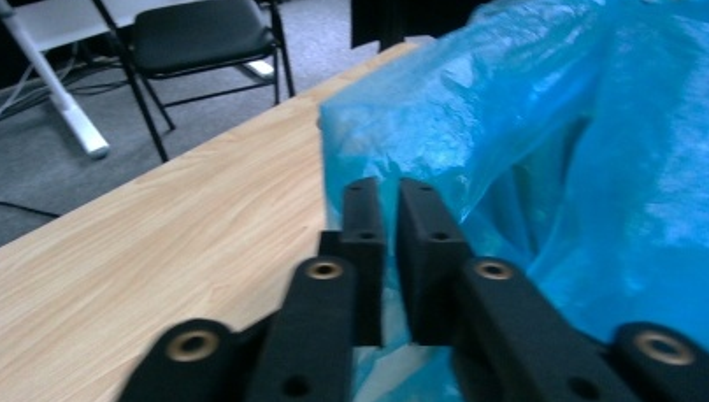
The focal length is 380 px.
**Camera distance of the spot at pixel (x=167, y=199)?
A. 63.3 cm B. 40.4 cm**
B. 40.4 cm

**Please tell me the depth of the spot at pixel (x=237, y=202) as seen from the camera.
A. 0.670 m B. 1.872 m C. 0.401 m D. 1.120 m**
C. 0.401 m

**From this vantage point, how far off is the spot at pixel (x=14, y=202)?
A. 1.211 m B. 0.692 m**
A. 1.211 m

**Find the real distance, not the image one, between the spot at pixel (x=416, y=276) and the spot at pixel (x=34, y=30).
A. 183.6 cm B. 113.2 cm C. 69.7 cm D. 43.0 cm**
A. 183.6 cm

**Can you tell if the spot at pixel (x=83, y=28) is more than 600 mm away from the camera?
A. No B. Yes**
B. Yes

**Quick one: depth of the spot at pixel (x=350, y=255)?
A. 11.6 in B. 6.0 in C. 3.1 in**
C. 3.1 in

